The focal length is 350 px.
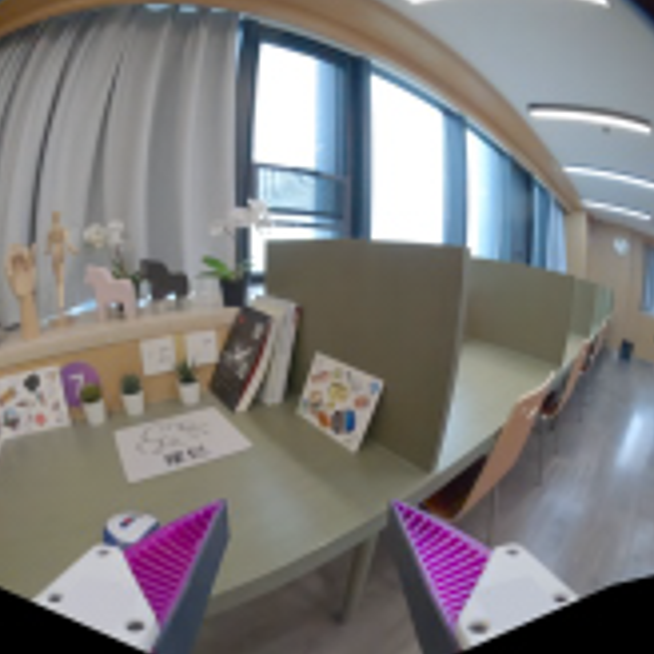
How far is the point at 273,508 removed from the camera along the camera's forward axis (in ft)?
1.578

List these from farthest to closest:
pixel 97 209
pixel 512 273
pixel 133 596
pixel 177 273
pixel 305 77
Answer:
pixel 305 77
pixel 512 273
pixel 97 209
pixel 177 273
pixel 133 596

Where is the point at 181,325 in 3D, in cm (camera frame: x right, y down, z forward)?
(-36.4, -1.2, 82.8)

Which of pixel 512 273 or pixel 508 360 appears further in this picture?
pixel 512 273

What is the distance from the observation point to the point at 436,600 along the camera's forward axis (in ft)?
0.232

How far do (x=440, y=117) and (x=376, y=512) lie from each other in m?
2.758

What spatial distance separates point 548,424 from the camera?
2280 millimetres

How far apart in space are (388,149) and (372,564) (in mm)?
2179

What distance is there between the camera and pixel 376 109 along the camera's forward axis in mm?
1819

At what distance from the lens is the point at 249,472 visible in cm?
56.7

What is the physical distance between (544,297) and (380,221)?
1.034 meters

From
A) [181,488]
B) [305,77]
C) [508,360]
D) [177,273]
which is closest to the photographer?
[181,488]

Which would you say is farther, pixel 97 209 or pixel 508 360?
pixel 508 360

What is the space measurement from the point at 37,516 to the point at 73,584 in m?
0.548

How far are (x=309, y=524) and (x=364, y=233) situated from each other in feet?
5.215

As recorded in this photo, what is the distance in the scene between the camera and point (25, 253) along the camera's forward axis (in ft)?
1.881

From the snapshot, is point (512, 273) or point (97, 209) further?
point (512, 273)

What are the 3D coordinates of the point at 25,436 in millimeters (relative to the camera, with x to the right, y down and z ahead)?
(-716, 236, 561)

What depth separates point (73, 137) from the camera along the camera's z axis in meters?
0.795

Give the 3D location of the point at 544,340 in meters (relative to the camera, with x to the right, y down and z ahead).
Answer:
(0.936, 0.030, 1.288)

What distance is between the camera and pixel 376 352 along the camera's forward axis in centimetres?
65.8

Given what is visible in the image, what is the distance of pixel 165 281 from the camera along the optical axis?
33.88 inches

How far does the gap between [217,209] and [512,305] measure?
1.275 m
